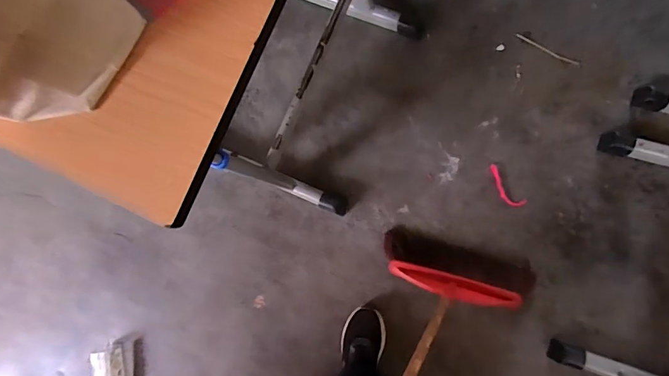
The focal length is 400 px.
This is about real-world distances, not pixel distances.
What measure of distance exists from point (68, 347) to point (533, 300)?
4.095 ft

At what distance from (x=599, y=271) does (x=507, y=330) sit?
0.27 m

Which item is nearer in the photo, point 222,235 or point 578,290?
point 578,290

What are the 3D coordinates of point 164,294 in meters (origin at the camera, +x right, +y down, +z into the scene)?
(-0.471, 0.296, 1.169)

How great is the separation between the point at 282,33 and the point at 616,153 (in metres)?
0.97

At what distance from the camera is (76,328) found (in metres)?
1.18

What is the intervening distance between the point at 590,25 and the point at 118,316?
1.50 metres

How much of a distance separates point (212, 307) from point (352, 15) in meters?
0.91

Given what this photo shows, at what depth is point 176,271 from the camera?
1.18m

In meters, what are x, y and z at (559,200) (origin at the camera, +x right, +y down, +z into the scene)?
(0.578, 0.033, 0.987)

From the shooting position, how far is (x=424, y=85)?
1.09m

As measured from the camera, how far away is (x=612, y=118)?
979mm

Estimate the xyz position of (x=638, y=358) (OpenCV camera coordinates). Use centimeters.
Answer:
(71.1, 39.8, 89.2)

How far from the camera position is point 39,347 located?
1213 millimetres

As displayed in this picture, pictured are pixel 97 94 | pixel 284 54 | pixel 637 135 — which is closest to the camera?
pixel 97 94

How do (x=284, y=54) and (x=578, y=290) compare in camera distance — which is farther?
(x=284, y=54)

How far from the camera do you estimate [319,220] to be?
1.07 m

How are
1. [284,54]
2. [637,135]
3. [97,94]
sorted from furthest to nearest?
[284,54], [637,135], [97,94]

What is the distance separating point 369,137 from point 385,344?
540 mm

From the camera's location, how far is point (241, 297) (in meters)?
1.16

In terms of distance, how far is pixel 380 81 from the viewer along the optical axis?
1110 mm

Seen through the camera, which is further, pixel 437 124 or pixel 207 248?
pixel 207 248

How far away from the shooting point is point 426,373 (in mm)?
1053
